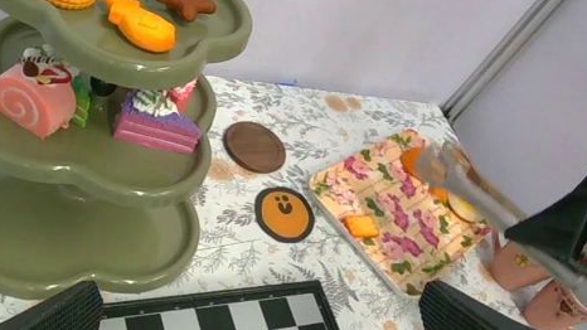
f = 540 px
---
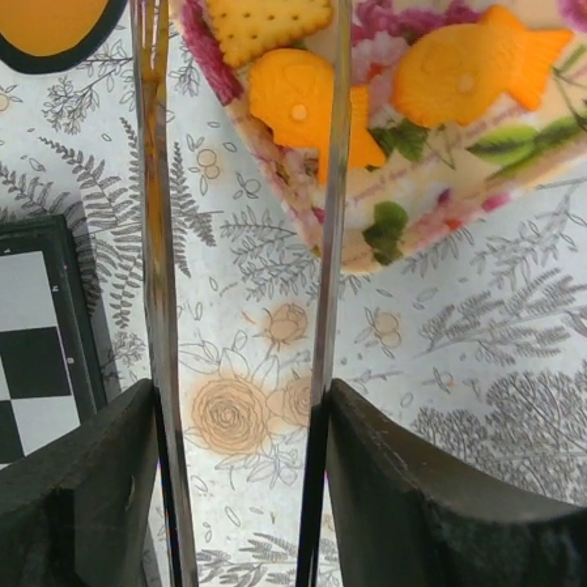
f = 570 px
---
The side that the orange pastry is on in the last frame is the right.
